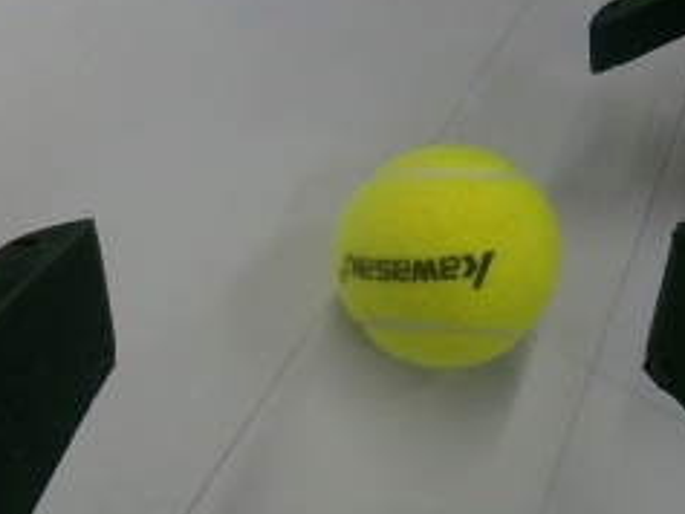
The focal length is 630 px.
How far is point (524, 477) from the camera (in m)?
0.199
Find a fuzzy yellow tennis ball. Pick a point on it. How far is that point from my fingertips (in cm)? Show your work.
Where the fingertips would meet: pixel (368, 279), depth ≈ 10.8 cm
Fuzzy yellow tennis ball: pixel (449, 244), depth ≈ 16.2 cm
Ahead = object depth - fingertip depth = 16.2 - 10.8 = 5.4 cm
Right of the fingertips ≈ 2.3 cm
Down from the fingertips ≈ -1.1 cm
Straight-line distance = sqrt(ahead^2 + right^2 + down^2) = sqrt(5.4^2 + 2.3^2 + (-1.1)^2) = 6.0 cm
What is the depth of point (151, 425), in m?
0.183
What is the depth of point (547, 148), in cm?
27.8
